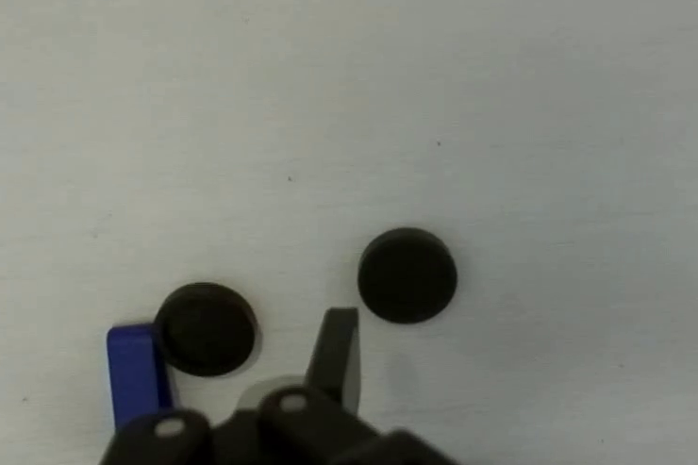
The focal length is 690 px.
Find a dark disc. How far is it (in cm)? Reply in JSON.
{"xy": [407, 265], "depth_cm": 21.3}
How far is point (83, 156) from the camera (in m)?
0.198
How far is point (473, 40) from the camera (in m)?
0.193
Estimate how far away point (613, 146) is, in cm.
20.9
